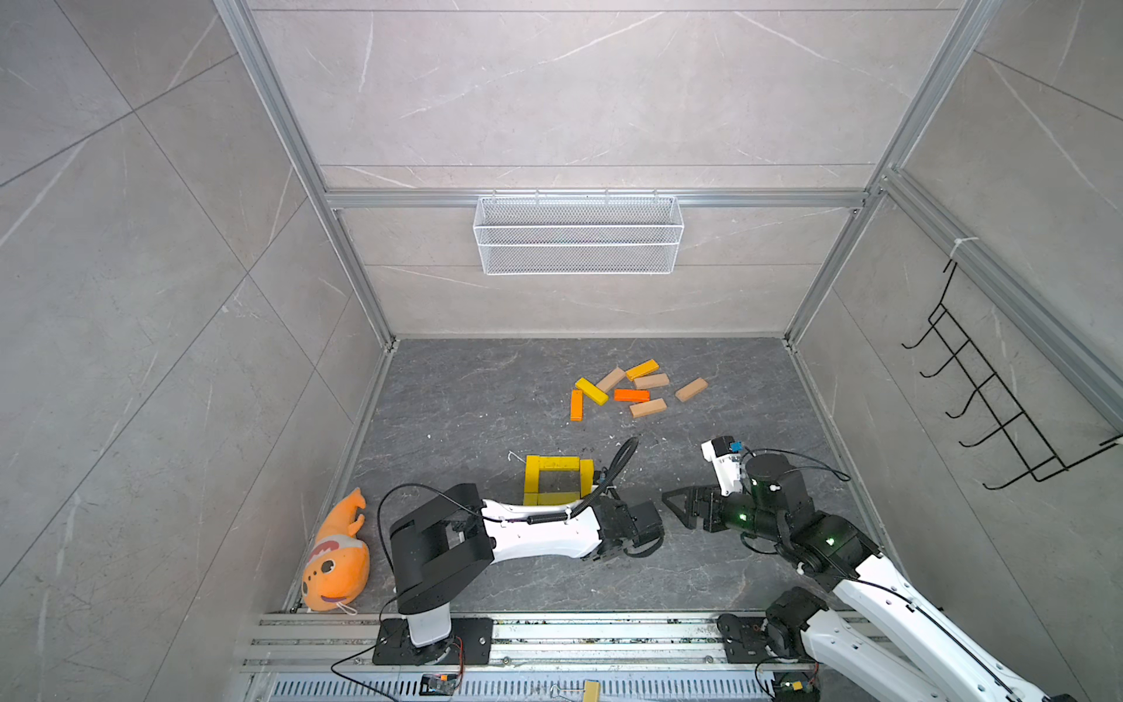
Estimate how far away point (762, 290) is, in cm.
114.9
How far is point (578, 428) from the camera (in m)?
1.04
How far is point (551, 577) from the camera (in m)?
0.82
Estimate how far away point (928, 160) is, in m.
0.81
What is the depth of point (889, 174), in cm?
87.3
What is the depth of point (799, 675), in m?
0.75
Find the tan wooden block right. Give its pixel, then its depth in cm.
(686, 392), 109.9 cm
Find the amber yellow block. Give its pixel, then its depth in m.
(650, 365), 1.154 m
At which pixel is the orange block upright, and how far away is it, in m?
(576, 396), 1.084 m
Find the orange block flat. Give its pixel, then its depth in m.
(619, 395), 1.097 m
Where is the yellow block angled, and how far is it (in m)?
(589, 389), 1.103 m
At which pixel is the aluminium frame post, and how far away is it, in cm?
(253, 48), 71.8 cm
